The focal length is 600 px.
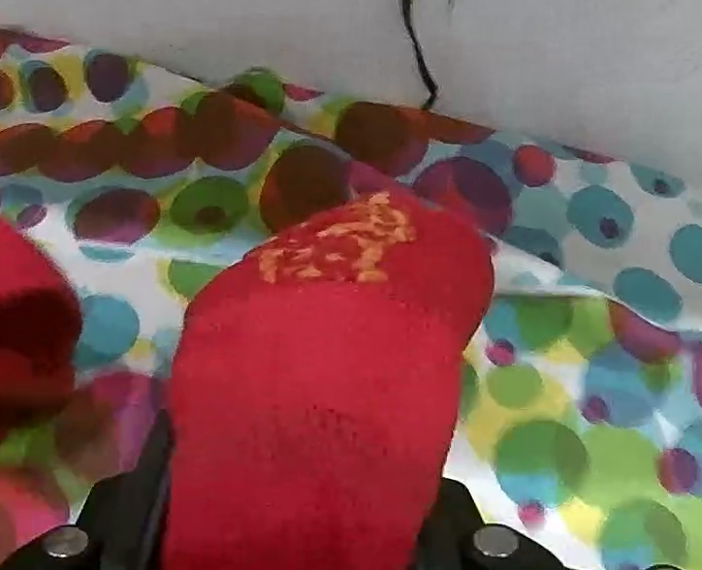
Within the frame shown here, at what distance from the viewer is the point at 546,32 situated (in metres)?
0.172

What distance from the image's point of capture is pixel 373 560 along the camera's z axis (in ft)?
0.254

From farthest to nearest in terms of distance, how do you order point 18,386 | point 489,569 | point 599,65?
point 599,65, point 18,386, point 489,569

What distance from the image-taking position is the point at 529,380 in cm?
14.8

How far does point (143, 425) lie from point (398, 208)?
0.078 meters

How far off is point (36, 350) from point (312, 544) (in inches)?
2.90

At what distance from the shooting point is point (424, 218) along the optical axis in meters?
0.120

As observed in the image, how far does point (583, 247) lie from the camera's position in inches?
7.05

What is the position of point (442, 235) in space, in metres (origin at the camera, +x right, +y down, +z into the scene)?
(0.018, -0.010, 0.119)

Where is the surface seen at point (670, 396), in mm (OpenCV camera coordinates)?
(87, 30, 142)

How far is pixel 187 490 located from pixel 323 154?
0.116m

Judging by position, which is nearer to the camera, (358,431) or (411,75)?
(358,431)

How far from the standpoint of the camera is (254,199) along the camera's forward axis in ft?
0.589

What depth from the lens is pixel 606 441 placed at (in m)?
0.138

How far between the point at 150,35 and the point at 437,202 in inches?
4.71

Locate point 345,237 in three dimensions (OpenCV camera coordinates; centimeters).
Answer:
(-0.1, -0.9, 11.3)

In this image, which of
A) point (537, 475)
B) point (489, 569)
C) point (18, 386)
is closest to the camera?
point (489, 569)

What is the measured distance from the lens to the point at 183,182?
185 millimetres

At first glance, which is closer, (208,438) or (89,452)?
(208,438)

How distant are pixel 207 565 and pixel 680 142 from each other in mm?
201

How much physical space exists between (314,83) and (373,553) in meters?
0.167

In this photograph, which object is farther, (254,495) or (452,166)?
(452,166)

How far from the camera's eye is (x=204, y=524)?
0.257 ft
